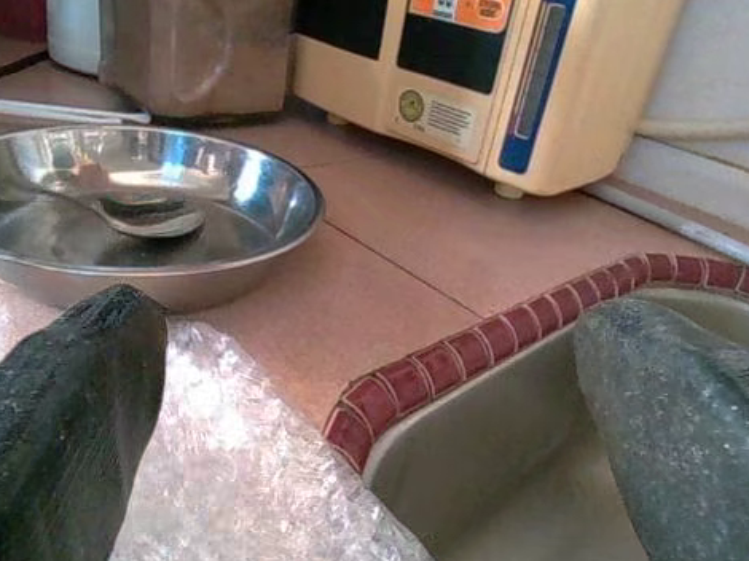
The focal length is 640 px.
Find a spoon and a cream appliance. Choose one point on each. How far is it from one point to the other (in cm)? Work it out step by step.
Spoon: at (136, 214), depth: about 29.0 cm
Cream appliance: at (498, 43), depth: about 34.3 cm
Gap in the image plane: about 20.3 cm
Depth gap = 34.3 - 29.0 = 5.3 cm
Straight-line distance = sqrt(gap in the image plane^2 + depth gap^2) = sqrt(20.3^2 + 5.3^2) = 21.0 cm
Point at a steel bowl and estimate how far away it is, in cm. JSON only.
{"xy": [37, 239], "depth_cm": 27.4}
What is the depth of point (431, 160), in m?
0.446
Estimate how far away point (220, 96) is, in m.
0.426
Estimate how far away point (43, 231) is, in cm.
28.0
